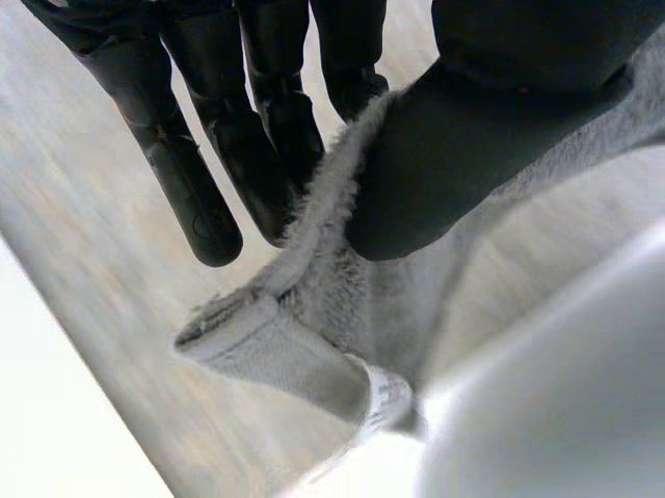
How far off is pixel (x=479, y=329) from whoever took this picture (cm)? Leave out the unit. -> 61.1
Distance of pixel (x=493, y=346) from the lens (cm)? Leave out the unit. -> 60.3
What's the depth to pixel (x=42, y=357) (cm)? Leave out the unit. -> 52.7
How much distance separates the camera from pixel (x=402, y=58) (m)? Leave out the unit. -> 0.612
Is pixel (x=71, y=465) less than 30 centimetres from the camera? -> no
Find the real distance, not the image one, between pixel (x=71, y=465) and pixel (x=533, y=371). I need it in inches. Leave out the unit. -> 23.2
